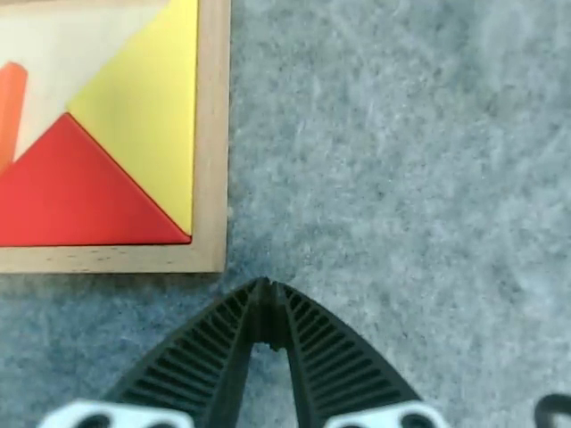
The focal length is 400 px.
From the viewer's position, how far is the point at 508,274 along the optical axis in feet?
0.431

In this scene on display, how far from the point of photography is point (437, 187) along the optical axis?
0.453 ft

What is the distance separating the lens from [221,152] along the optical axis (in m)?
0.141

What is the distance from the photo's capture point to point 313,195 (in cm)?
14.2

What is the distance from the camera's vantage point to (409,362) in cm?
13.0

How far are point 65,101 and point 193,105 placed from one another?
5.5 centimetres

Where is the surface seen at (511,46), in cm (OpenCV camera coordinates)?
(7.6, -5.9, 14.3)

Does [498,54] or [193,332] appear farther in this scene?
[498,54]

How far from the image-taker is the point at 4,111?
14.9cm

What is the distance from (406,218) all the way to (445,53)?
62 millimetres

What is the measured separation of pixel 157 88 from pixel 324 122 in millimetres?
61

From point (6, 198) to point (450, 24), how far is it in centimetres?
17.0

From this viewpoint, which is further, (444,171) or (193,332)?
(444,171)

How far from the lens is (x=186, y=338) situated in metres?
0.097

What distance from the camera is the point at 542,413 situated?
12.3 cm

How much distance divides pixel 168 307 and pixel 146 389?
0.188 ft

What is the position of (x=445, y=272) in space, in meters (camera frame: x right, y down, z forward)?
(0.050, 0.019, 0.133)

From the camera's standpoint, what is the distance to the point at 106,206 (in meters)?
0.138

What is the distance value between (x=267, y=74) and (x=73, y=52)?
0.078 metres

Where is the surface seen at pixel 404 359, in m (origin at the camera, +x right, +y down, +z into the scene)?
(0.035, 0.047, 0.130)

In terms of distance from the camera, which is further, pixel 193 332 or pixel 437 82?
pixel 437 82
